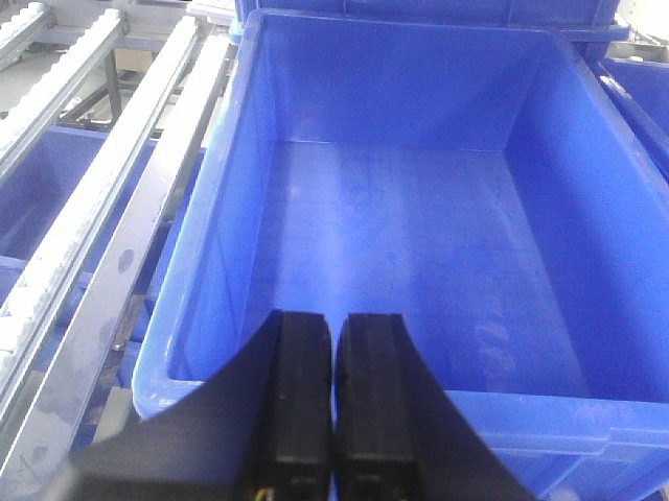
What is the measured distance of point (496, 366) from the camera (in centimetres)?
45.5

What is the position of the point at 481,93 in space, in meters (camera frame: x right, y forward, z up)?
(0.193, 0.623, 0.159)

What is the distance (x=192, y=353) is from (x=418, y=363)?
22.6cm

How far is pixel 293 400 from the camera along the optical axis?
86 millimetres

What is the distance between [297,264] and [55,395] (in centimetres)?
24.0

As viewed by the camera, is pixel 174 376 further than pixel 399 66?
No

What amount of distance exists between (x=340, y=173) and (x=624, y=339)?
1.152 feet

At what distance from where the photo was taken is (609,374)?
1.367ft

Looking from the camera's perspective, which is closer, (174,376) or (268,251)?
(174,376)

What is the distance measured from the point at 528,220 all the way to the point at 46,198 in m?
0.982

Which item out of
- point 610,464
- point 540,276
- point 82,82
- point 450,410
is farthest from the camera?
point 82,82

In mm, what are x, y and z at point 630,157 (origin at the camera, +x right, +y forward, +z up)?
(245, 411, 54)

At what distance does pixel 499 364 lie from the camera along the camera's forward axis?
1.497 ft

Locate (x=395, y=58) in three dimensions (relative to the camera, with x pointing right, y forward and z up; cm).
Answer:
(8.6, 59.8, 19.3)

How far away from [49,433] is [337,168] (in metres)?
0.411

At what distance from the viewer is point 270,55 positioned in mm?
600

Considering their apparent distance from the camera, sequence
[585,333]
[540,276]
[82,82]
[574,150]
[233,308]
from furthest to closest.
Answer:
[82,82] → [540,276] → [574,150] → [585,333] → [233,308]

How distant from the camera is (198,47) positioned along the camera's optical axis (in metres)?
0.996

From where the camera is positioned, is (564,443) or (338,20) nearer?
(564,443)

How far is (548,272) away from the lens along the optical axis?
1.738 feet

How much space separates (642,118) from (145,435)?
557mm

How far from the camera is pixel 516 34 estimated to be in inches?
22.64

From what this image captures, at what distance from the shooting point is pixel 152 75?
2.796ft
